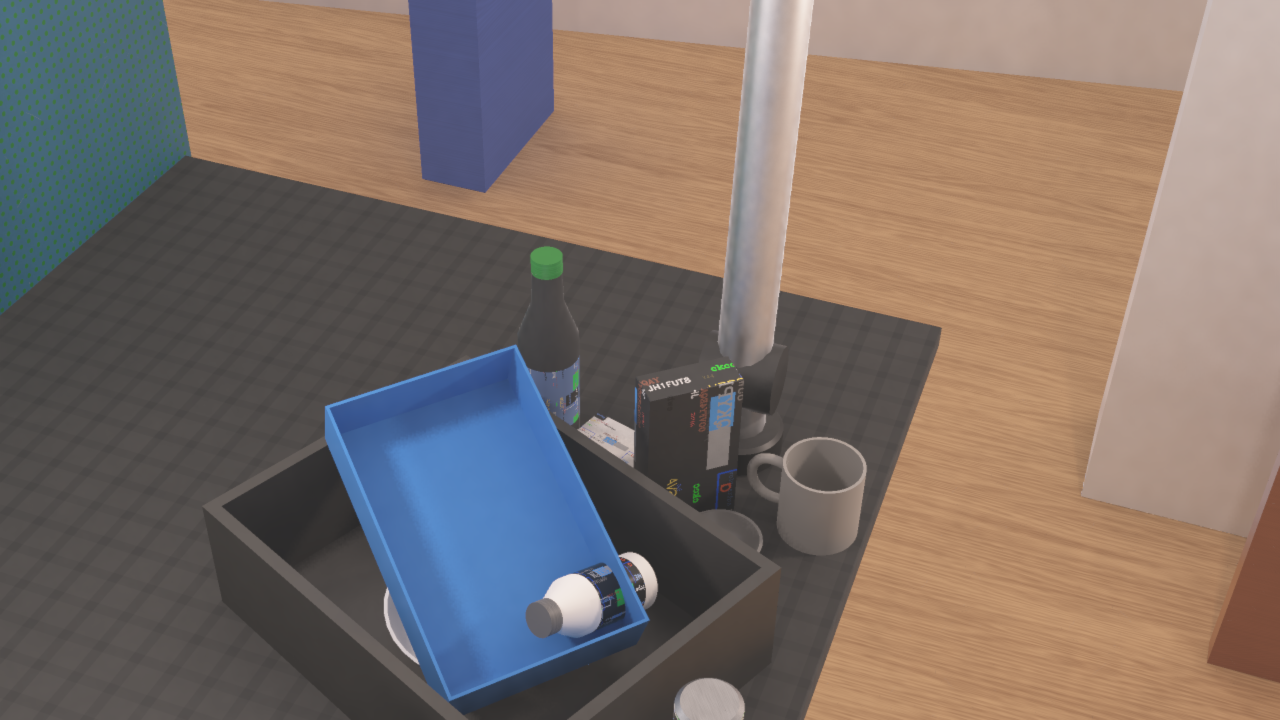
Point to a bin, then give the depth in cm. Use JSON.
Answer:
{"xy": [475, 524], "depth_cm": 134.9}

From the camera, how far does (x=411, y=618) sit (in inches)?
49.30

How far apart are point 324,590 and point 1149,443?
1.798 m

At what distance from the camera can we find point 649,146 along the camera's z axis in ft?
12.675

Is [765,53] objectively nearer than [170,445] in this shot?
Yes

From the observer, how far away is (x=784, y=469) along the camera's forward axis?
1.463 metres

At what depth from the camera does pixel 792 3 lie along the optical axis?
131.6cm

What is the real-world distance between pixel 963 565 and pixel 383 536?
1.702 m

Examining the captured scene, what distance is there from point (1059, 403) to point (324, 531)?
2.000 m

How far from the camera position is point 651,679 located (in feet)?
4.030

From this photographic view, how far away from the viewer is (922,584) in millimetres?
2729

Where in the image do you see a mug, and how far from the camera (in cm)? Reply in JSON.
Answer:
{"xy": [812, 509], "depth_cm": 145.4}

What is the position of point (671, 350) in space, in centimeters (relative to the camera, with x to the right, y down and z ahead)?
(3.5, -1.0, 173.1)

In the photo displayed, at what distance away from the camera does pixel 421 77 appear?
3546mm

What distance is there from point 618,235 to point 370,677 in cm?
237.1

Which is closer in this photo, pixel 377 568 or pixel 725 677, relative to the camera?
pixel 725 677

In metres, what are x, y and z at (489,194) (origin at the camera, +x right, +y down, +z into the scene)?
(-0.353, -0.388, 3.680)

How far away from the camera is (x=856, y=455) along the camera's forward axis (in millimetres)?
1485

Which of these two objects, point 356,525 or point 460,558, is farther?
point 356,525
